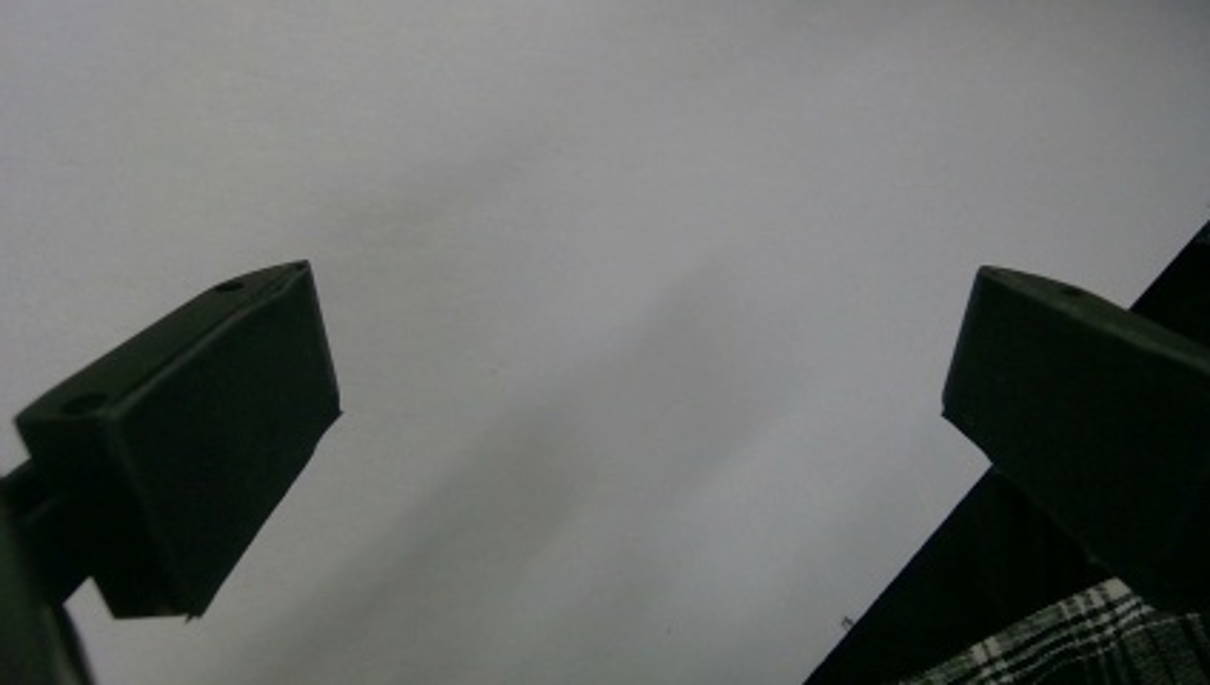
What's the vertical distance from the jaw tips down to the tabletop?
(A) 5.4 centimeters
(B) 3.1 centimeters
A
